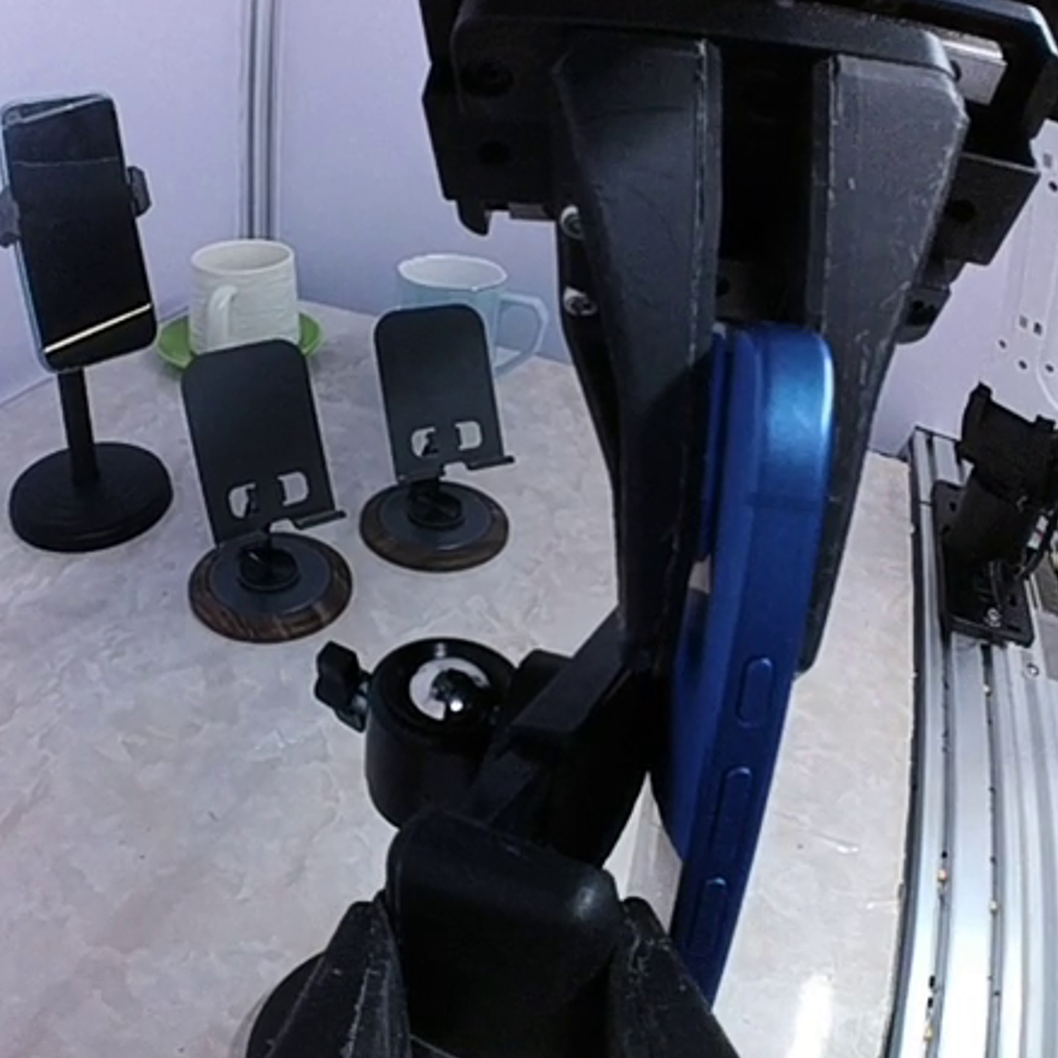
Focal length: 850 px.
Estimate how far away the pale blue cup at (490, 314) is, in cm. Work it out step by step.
Actual span ≈ 12.1 cm
Endpoints: (413, 259), (538, 349)
Span in the image = sqrt((538 - 413)^2 + (349 - 259)^2) = 154 px
Distance = focal length * actual span / span in the image = 850 * 12.1 / 154 = 66.8 cm
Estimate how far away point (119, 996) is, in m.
0.266
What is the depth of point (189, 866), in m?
0.321
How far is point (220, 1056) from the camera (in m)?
0.254
